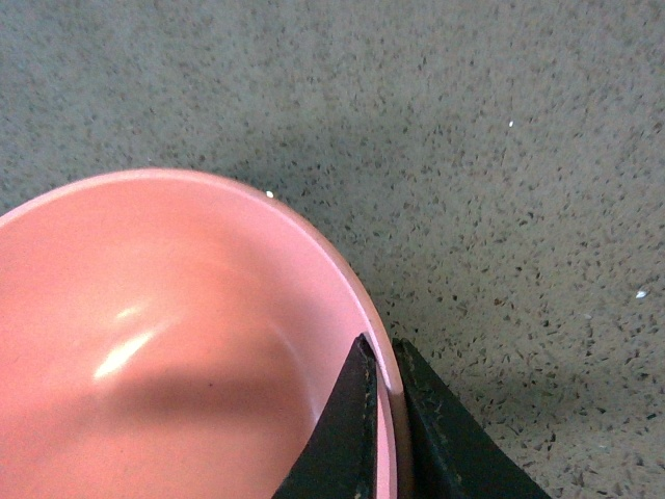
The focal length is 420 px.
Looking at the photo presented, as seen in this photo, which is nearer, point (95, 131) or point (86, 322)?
point (86, 322)

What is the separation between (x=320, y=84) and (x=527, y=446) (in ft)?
0.587

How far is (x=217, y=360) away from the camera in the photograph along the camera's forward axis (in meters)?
0.137

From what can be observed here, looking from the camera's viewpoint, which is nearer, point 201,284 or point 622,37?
point 201,284

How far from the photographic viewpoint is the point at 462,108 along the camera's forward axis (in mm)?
190

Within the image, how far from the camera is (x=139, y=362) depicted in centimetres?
14.0

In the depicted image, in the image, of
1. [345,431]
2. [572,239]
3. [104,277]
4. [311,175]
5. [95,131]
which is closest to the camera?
[345,431]

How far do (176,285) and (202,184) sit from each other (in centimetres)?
5.2

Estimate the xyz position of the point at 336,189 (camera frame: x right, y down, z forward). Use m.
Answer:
(0.001, -0.029, 0.183)

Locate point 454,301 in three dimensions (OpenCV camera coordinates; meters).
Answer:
(0.046, 0.018, 0.158)

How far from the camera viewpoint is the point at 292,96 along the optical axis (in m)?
0.206

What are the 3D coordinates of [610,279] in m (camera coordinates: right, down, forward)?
(0.104, 0.009, 0.153)

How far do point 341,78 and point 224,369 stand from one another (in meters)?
0.149

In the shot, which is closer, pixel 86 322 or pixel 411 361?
pixel 411 361

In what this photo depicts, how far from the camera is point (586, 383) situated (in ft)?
0.465

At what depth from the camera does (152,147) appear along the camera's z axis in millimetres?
205

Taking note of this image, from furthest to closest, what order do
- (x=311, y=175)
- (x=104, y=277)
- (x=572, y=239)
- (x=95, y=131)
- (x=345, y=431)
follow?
1. (x=95, y=131)
2. (x=311, y=175)
3. (x=572, y=239)
4. (x=104, y=277)
5. (x=345, y=431)

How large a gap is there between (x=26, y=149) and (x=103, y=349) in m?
0.142

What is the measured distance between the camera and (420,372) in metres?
0.083

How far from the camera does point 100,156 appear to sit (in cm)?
20.7

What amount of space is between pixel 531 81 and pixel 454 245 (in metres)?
0.092

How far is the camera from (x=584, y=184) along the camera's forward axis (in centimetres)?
16.9
